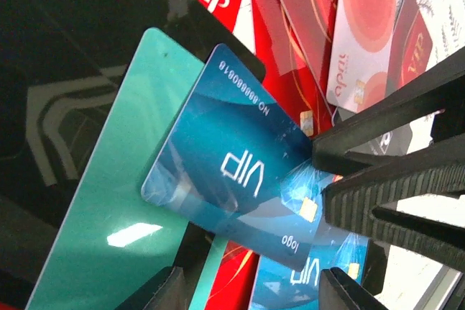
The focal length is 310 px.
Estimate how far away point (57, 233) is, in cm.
7.5
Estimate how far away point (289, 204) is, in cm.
13.0
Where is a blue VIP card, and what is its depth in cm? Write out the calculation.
Pixel: (236, 147)
Endpoints: (218, 234), (281, 108)
Span in the image = sqrt((281 - 218)^2 + (234 - 108)^2) = 141 px
Actual span ≈ 5.3 cm
Depth = focal length * actual span / span in the image = 310 * 5.3 / 141 = 11.7 cm
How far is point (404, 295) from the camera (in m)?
0.24
